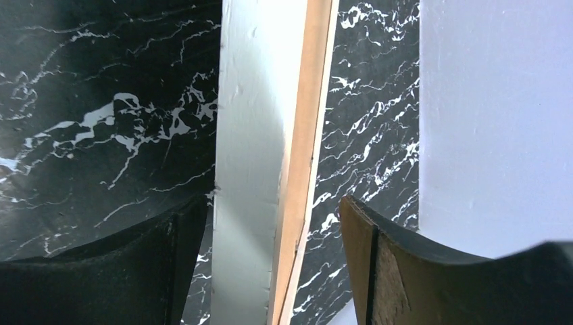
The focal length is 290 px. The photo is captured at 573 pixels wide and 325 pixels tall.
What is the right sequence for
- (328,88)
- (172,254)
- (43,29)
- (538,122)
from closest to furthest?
(172,254) < (43,29) < (328,88) < (538,122)

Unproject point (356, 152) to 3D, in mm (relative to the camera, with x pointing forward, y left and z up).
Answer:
(500, -118, 22)

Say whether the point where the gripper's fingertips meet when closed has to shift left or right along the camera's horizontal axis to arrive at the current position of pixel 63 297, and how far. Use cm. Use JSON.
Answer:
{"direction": "left", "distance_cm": 3.4}

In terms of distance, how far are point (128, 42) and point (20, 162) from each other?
130 mm

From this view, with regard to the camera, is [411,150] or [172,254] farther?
[411,150]

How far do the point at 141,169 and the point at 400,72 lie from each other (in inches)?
17.66

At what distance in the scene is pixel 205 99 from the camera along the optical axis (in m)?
0.309

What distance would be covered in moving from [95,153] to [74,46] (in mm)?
89

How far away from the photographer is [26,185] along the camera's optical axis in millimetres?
235

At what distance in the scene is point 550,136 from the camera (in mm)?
458

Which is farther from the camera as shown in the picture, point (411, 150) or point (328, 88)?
point (411, 150)

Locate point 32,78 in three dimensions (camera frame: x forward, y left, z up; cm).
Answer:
(22.0, 19.4, 6.6)

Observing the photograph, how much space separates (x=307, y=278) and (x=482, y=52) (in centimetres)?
47.6

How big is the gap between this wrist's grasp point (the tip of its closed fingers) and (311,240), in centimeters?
35.8

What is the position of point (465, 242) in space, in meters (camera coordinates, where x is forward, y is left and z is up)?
(0.674, -0.415, -0.177)

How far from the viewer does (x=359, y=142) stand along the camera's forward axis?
0.496m

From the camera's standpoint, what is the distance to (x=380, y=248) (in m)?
0.089

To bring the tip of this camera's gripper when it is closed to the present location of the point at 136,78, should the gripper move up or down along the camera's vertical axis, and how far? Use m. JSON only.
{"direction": "up", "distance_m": 0.096}

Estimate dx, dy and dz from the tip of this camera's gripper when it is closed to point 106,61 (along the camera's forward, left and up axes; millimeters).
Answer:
(98, 146, 106)

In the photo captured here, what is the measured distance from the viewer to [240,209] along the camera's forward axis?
117 millimetres

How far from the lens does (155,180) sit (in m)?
0.300

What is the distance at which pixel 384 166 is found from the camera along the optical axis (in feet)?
1.854

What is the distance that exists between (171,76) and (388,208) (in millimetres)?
502

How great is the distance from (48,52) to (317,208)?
375 millimetres

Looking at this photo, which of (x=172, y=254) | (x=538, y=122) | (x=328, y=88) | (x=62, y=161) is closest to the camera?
(x=172, y=254)

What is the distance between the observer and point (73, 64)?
234 millimetres

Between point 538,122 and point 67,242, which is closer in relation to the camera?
point 67,242
